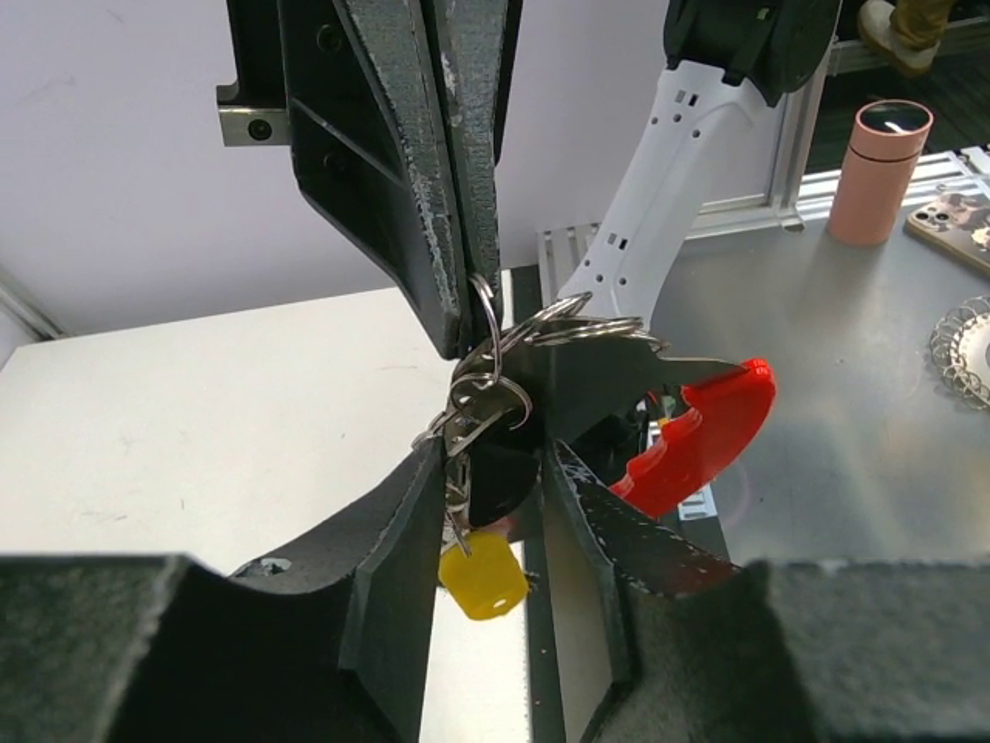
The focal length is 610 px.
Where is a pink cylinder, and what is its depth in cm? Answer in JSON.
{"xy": [891, 130], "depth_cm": 56.3}
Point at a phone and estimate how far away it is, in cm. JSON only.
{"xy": [953, 223], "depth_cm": 63.3}
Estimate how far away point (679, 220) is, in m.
0.421
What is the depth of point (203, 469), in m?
0.624
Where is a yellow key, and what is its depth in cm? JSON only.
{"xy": [486, 581], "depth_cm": 16.9}
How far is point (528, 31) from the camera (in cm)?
58.8
